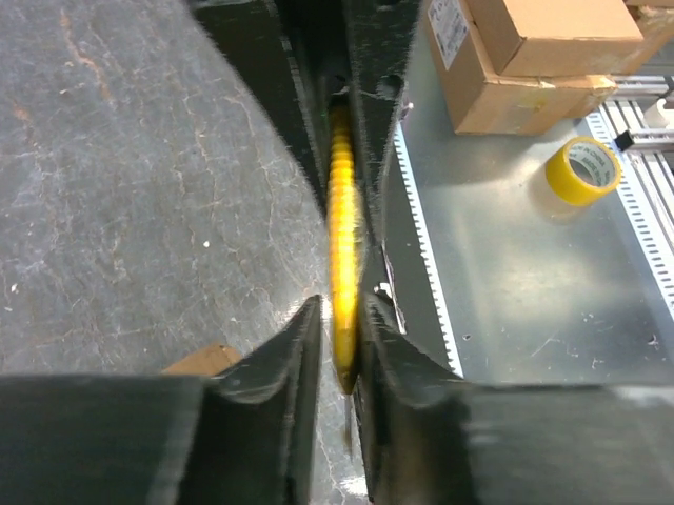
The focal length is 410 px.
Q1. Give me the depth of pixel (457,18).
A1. Approximately 59.1 centimetres.

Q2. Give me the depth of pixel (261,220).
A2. Approximately 52.2 centimetres.

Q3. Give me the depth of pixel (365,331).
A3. Approximately 11.3 centimetres.

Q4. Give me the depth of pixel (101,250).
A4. Approximately 47.1 centimetres.

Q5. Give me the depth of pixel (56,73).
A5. Approximately 54.5 centimetres.

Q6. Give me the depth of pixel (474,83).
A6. Approximately 56.0 centimetres.

